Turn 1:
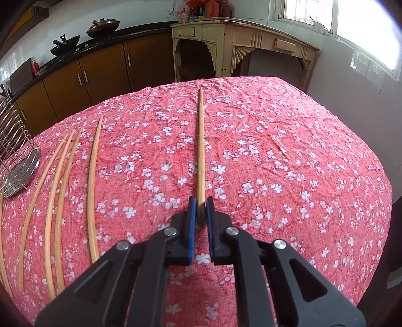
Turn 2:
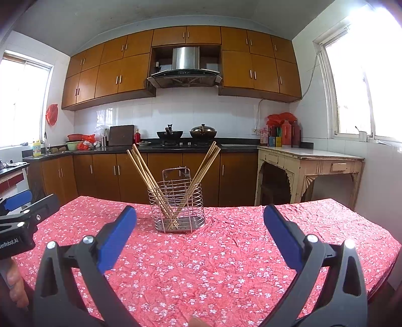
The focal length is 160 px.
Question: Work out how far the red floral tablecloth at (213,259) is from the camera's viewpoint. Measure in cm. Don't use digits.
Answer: twenty-nine centimetres

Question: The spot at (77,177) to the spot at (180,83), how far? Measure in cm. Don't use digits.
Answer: one hundred eighty-five centimetres

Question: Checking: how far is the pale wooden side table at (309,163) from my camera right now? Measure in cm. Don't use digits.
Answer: seventy-five centimetres

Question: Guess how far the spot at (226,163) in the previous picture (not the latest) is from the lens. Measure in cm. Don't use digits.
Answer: sixteen centimetres

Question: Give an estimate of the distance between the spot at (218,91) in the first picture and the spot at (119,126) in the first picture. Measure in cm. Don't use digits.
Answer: twenty centimetres

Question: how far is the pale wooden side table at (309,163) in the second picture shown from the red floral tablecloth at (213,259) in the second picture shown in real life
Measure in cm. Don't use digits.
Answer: seventy-nine centimetres

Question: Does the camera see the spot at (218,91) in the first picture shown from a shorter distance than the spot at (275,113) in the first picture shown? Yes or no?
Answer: no

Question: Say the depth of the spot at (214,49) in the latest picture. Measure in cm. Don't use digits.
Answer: one hundred sixty-three centimetres

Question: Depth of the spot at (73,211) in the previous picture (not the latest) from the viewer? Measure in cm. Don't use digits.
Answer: eleven centimetres

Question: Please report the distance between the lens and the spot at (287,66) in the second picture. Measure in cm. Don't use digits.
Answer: one hundred fifty-five centimetres

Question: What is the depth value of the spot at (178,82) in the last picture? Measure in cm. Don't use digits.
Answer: one hundred seventy-six centimetres

